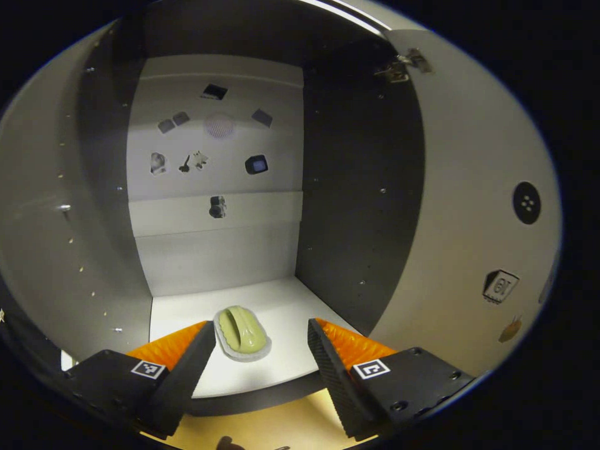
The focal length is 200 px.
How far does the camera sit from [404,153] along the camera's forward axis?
21.7 cm

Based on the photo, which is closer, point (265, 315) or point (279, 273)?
point (265, 315)

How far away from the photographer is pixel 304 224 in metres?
0.46

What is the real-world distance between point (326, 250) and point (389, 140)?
0.26 m

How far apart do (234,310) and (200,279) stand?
0.447ft

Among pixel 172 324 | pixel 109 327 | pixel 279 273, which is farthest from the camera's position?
pixel 279 273

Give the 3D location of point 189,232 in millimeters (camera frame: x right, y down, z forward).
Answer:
(-211, 16, 339)

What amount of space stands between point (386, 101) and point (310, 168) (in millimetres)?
231

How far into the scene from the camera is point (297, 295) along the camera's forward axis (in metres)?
0.41

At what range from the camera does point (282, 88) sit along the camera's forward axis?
0.35 metres

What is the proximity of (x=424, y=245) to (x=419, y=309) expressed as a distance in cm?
9.0

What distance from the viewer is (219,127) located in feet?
1.07

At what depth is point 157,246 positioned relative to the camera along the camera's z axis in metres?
0.31

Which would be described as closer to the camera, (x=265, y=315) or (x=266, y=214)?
(x=265, y=315)

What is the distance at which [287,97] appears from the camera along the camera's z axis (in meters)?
0.37

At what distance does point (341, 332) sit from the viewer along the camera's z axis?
0.12 metres

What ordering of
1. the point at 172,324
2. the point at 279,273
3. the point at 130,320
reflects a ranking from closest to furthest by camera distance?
1. the point at 130,320
2. the point at 172,324
3. the point at 279,273

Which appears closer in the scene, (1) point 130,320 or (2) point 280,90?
(1) point 130,320

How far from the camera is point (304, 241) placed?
18.18 inches

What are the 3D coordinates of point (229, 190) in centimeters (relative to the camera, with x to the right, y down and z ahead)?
(-13.9, -7.8, 37.2)

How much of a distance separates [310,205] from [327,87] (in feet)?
0.96

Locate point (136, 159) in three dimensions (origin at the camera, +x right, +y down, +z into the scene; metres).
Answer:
(-0.293, -0.144, 0.259)

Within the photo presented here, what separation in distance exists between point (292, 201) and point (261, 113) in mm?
232
